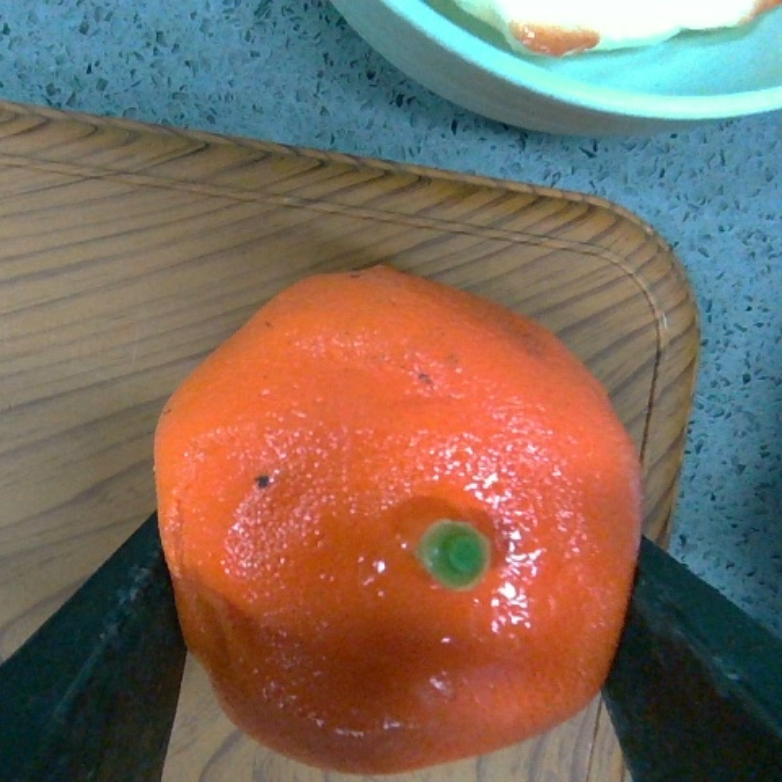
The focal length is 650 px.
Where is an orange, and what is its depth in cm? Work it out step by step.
Location: (401, 492)
Endpoints: (169, 566), (636, 461)
Size in the image = sqrt((636 - 169)^2 + (566 - 461)^2) = 479 px
True size ≈ 5.8 cm
Distance from the camera = focal length * true size / size in the image = 650 * 5.8 / 479 = 7.9 cm
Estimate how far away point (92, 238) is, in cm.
12.7
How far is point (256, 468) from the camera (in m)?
0.076
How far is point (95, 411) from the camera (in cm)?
12.7
